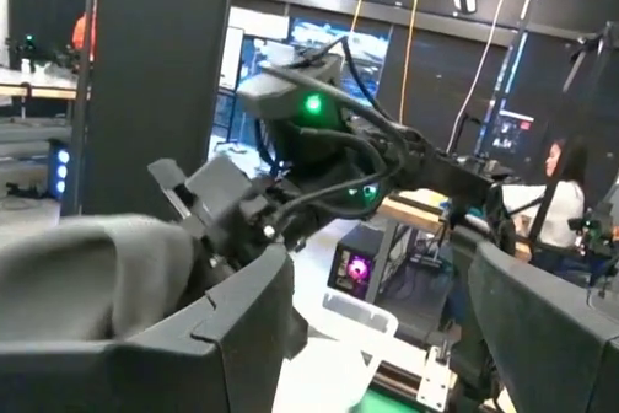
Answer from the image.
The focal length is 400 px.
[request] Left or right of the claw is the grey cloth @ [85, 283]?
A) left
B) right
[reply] A
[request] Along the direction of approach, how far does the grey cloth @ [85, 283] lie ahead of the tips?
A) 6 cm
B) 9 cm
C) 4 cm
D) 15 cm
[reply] B
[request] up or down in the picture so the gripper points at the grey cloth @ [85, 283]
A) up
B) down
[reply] B
